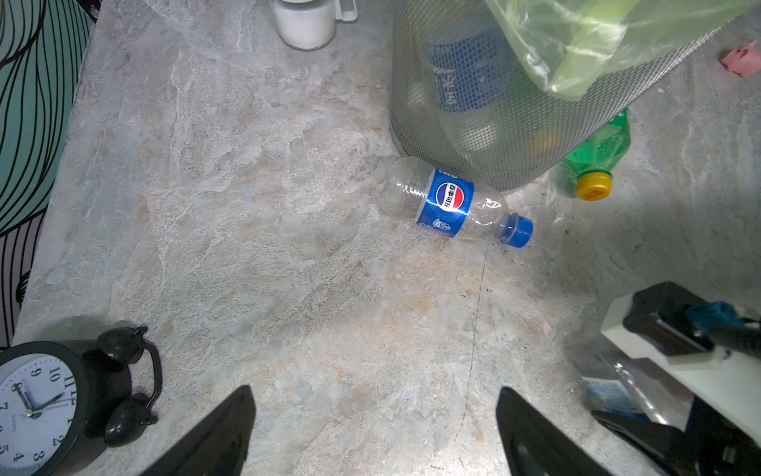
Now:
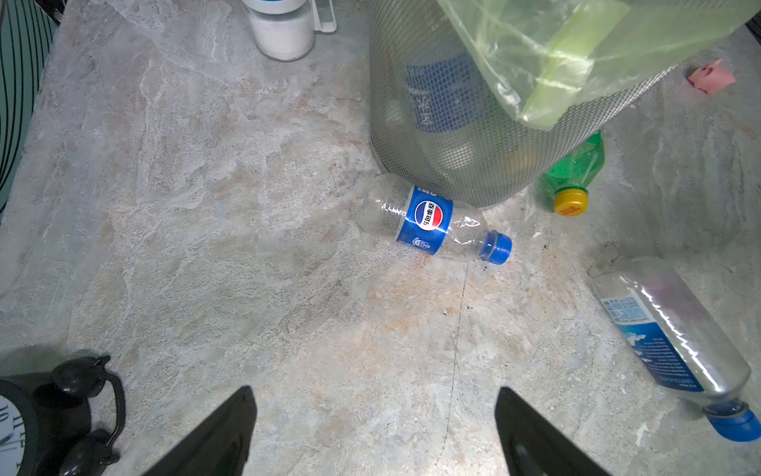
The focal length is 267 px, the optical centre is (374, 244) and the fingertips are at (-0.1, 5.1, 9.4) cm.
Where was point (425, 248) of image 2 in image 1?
[445, 229]
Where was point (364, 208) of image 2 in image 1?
[385, 191]
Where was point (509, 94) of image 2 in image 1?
[538, 64]
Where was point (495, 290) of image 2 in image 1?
[515, 273]
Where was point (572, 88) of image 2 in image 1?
[603, 55]
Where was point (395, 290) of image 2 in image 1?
[415, 272]
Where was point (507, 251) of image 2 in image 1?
[528, 234]
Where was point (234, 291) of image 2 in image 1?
[260, 270]
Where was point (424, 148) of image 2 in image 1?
[446, 129]
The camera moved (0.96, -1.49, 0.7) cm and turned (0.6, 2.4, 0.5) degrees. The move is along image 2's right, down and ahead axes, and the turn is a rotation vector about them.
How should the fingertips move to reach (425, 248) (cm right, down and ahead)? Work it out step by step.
In image 1: (445, 229)
Lens distortion: small, but non-square pixels can throw off triangulation
Depth ~ 26.6 cm
Right of the camera = (x - centre x) * depth / focal length = (425 - 374) * 26.6 / 267 = 5.1 cm
Down from the camera = (y - centre y) * depth / focal length = (248 - 244) * 26.6 / 267 = 0.4 cm
From the fingertips = (right, down, depth) - fingertips = (5.1, 0.4, 26.6) - (-0.1, 5.1, 9.4) = (5.2, -4.7, 17.2) cm
Between the fingers? no
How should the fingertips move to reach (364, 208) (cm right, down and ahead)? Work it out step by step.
In image 1: (385, 191)
Lens distortion: small
With the camera's turn undone = (385, 191) rotated by (-0.6, -2.4, -0.5) degrees = (373, 194)
Disparity in y = 194 - 208 = -14 px
Pixels from centre = 194 - 244 = -50 px
Depth = (focal length * move down - pixels from centre * move ahead) / disparity = (267 * (-1.49) - (-50) * 0.7) / (-14) = (-397.83 - (-35)) / (-14) = -362.83 / (-14) = 25.9 cm
Right of the camera ~ -1.0 cm
Down from the camera ~ -3.2 cm
From the fingertips = (right, down, depth) - fingertips = (-1.0, -3.2, 25.9) - (-0.1, 5.1, 9.4) = (-0.9, -8.3, 16.5) cm
Between the fingers? no
